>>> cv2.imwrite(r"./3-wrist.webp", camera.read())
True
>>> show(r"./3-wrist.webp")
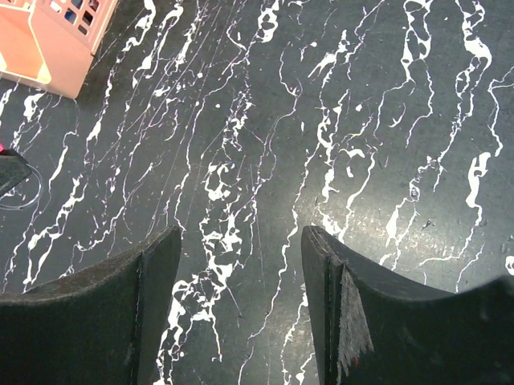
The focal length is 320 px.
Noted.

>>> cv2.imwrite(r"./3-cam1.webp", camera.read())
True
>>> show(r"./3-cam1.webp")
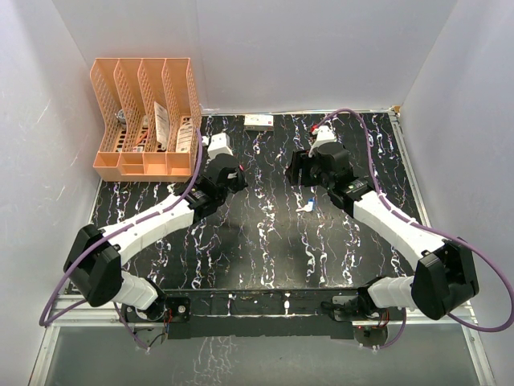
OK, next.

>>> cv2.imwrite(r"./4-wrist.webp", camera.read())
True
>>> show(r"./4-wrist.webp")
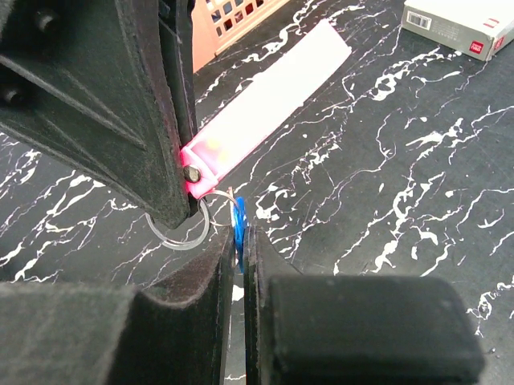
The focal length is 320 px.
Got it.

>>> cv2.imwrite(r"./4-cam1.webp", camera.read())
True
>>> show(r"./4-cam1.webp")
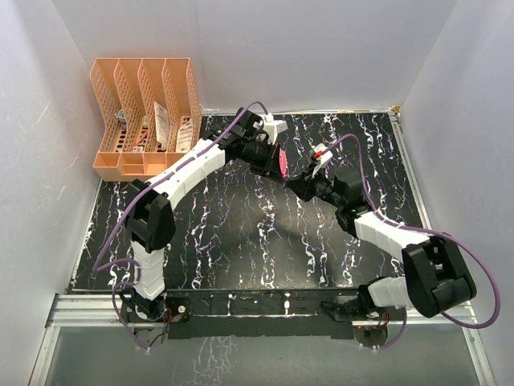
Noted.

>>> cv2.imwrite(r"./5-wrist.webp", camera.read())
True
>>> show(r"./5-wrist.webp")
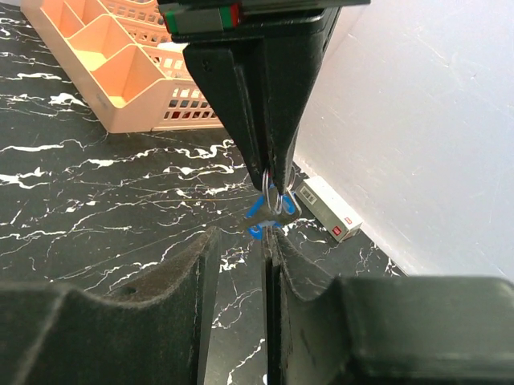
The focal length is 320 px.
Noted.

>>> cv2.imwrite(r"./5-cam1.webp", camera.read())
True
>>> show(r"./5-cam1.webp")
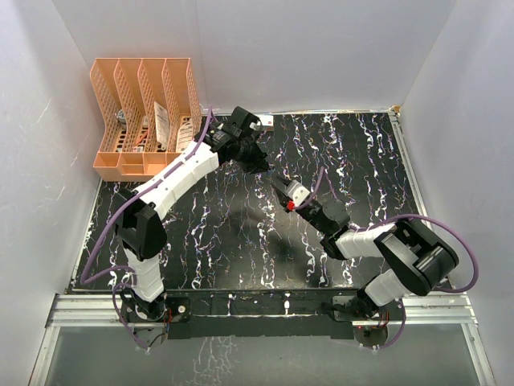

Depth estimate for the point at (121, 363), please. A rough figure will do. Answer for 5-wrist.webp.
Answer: About 44 mm.
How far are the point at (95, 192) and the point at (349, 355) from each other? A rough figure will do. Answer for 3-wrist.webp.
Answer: About 382 mm.
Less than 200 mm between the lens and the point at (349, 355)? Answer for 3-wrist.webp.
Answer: Yep.
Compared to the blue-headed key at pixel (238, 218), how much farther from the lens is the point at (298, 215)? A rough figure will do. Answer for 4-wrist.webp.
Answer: About 174 mm.
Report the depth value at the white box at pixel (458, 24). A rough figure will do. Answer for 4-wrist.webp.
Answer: About 346 mm.
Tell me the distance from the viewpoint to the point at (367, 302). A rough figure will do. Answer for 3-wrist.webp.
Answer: About 69 mm.
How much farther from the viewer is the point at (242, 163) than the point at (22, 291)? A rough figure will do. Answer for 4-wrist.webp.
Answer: About 325 mm.
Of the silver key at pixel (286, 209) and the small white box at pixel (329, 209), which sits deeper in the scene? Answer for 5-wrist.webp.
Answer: The small white box.
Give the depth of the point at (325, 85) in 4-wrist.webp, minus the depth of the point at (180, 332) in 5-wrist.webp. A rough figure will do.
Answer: 321 mm.
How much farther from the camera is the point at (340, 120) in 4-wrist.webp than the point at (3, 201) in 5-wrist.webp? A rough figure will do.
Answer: 69 mm.
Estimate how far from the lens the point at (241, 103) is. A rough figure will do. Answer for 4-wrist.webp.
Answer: About 116 mm.
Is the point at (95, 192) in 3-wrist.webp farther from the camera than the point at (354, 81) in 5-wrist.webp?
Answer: Nope.
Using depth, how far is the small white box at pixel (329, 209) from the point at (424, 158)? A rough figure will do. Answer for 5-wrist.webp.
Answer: About 185 mm.
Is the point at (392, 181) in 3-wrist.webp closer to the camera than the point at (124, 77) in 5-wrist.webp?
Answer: Yep.
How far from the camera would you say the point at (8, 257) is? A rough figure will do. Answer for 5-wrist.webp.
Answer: About 258 mm.
